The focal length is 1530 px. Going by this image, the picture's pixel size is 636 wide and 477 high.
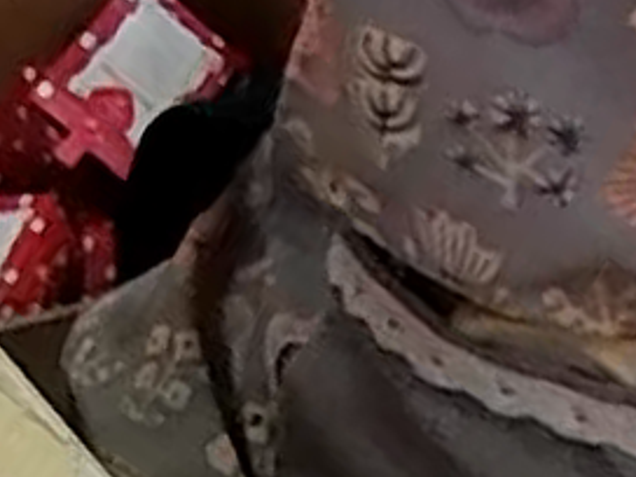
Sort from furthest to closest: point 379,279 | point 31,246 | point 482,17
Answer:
point 31,246 → point 379,279 → point 482,17

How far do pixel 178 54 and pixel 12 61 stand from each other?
0.419 feet

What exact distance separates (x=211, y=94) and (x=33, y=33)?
140 millimetres

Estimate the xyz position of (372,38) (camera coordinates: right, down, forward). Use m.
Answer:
(0.010, -0.038, 0.298)

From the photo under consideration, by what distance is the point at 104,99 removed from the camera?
1072 mm

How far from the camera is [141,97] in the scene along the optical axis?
1082 mm

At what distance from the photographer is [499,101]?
29.1cm

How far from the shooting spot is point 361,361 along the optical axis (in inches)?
15.44

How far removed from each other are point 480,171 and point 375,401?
101mm

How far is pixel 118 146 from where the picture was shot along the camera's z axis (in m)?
1.08

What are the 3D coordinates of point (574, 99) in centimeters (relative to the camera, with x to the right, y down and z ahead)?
(4.7, -2.5, 28.7)

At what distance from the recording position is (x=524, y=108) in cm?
29.0

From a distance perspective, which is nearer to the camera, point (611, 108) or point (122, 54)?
point (611, 108)

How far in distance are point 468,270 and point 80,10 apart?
2.780ft

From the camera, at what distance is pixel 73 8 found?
1.12 metres

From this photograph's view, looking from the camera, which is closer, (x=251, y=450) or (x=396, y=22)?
(x=396, y=22)

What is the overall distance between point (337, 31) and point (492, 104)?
0.04 metres

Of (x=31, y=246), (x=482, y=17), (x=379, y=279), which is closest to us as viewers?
(x=482, y=17)

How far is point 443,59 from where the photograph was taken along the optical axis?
0.29 metres

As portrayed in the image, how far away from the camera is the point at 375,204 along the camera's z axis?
0.34 meters

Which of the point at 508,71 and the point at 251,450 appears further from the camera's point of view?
the point at 251,450

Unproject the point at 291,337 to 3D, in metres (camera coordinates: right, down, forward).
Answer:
(-0.007, 0.027, 0.417)

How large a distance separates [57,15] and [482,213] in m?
0.85
